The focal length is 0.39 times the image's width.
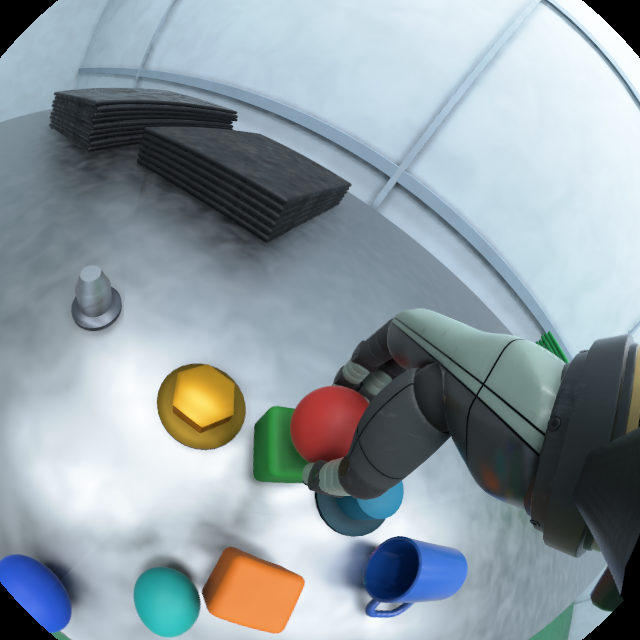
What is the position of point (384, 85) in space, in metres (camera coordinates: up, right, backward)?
(1.256, 0.345, -0.882)

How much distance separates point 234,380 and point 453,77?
5.357ft

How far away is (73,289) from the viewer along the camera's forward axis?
20.5 centimetres

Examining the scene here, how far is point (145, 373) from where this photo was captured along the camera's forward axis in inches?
8.37

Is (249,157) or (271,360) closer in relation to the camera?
(271,360)

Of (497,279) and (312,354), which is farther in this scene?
(497,279)

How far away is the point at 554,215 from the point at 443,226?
75.4 centimetres

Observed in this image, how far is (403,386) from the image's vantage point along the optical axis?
3.49 inches

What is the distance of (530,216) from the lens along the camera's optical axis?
98.6cm

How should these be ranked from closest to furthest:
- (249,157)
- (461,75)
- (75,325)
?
(75,325)
(249,157)
(461,75)

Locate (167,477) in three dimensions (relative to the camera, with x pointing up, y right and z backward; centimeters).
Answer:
(-14.1, -13.7, -16.3)

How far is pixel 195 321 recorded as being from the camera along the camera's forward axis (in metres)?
0.287

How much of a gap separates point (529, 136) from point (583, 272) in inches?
37.09

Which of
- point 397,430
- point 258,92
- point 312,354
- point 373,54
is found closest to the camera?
point 397,430

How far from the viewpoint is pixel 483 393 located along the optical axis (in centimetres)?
6.0

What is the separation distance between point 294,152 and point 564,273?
1735 millimetres

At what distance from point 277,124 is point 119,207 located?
129.3cm

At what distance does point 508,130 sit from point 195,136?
57.97 inches

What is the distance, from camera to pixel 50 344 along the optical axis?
155mm

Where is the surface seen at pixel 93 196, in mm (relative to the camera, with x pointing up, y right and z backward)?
(246, -451, -305)

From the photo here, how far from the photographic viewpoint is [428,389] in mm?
81

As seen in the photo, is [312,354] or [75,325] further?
[312,354]

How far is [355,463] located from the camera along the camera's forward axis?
0.318ft
